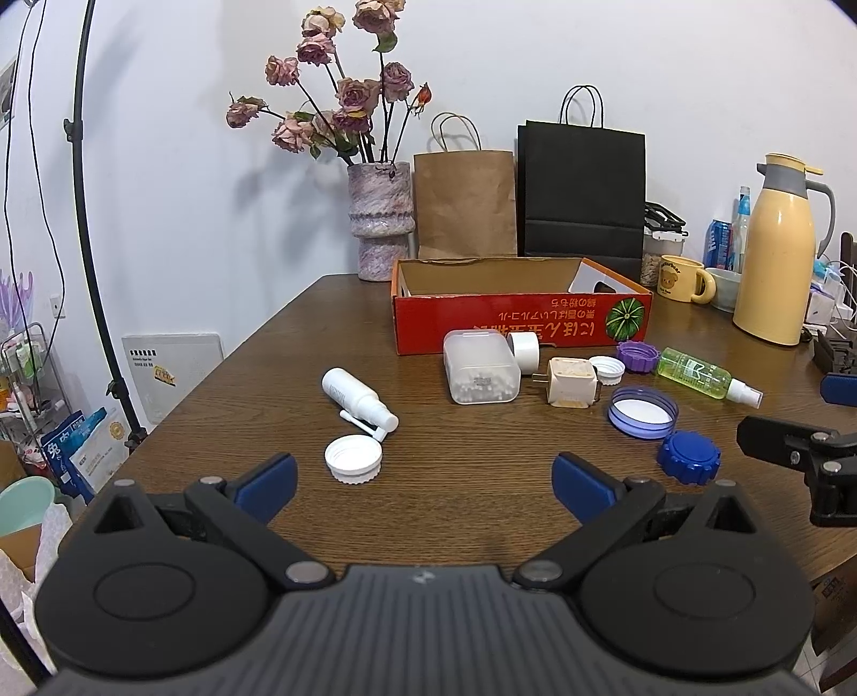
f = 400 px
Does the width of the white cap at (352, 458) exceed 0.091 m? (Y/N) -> N.
